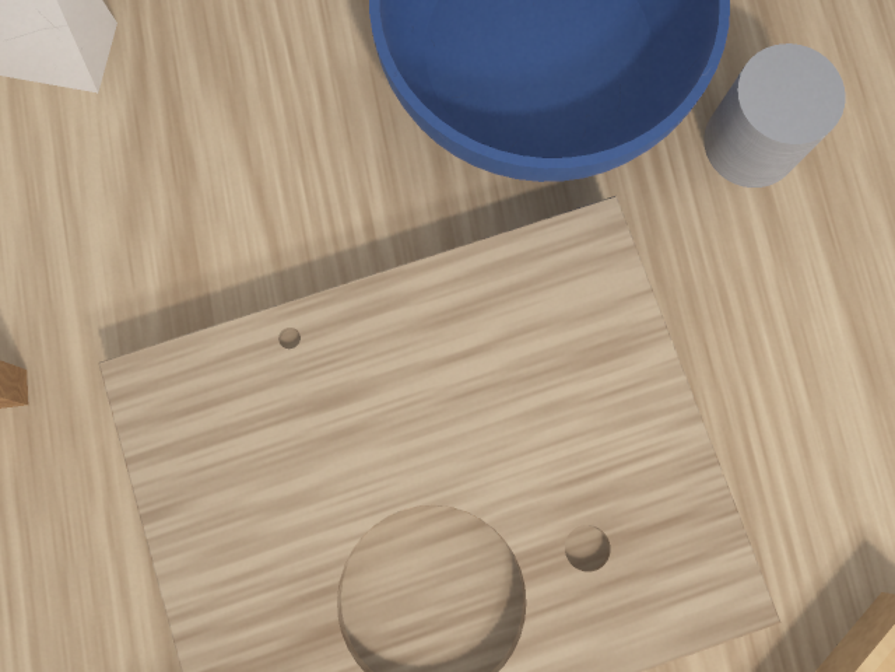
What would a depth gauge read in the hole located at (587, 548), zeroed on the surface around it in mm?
5 millimeters
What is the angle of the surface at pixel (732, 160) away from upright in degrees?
0°
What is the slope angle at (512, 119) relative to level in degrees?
0°
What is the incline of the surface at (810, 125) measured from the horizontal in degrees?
0°
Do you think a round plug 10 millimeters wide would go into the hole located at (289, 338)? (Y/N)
N
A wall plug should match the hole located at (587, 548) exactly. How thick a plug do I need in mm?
13 millimeters
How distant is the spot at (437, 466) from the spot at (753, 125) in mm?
129 millimeters
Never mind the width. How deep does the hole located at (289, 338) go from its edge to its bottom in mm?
3 millimeters
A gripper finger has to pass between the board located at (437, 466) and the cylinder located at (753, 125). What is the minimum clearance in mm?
37 millimeters
